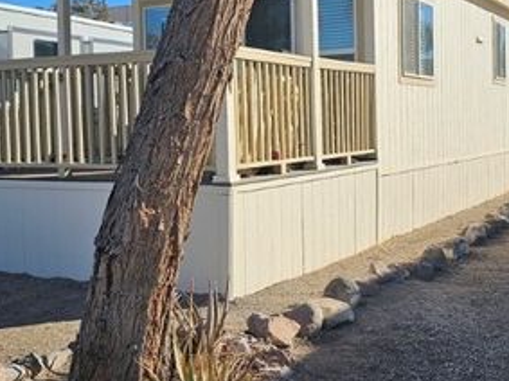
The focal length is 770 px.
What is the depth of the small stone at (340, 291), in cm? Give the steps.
Opposite edges: (325, 285), (361, 299)
Physical size ≈ 25.8 cm
Apparent size = √((361 - 325)² + (299 - 285)²) = 39 px
Distance = focal length · physical size / apparent size = 770 · 25.8 / 39 = 509.4 cm
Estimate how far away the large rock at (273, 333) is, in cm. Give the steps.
Opposite edges: (248, 317), (297, 339)
Physical size ≈ 30.1 cm
Apparent size = √((297 - 248)² + (339 - 317)²) = 54 px
Distance = focal length · physical size / apparent size = 770 · 30.1 / 54 = 429.2 cm
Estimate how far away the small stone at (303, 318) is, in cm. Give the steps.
Opposite edges: (295, 303), (318, 332)
Physical size ≈ 21.9 cm
Apparent size = √((318 - 295)² + (332 - 303)²) = 37 px
Distance = focal length · physical size / apparent size = 770 · 21.9 / 37 = 455.8 cm
